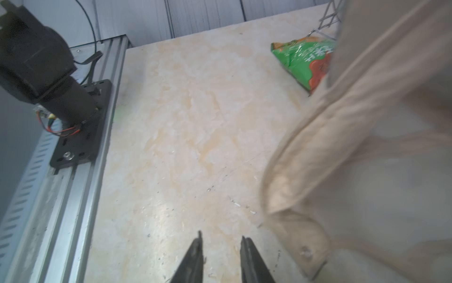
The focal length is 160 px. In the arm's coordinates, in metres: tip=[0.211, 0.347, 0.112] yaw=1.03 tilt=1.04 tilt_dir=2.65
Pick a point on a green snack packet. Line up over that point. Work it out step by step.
Green snack packet: at (303, 55)
Where the gripper would land: (231, 250)
Gap right in the picture ~ 0.131 m
Gap up in the picture ~ 0.260 m
Picture right, in the arm's axes = (cos(yaw), sin(yaw)) = (cos(1.03), sin(1.03)) = (0.515, 0.857)
Picture up, in the arm's axes = (-sin(yaw), cos(yaw)) = (-0.857, 0.515)
Move = gap right * picture right + gap up * picture up = 0.131 * (0.515, 0.857) + 0.260 * (-0.857, 0.515) = (-0.155, 0.246) m
Target = tip + move = (0.211, 0.347) + (-0.155, 0.246) = (0.056, 0.593) m
Distance to move = sqrt((-0.155)**2 + 0.246**2) = 0.291 m
Already lined up (within 0.02 m)? 0.291 >= 0.02, so no
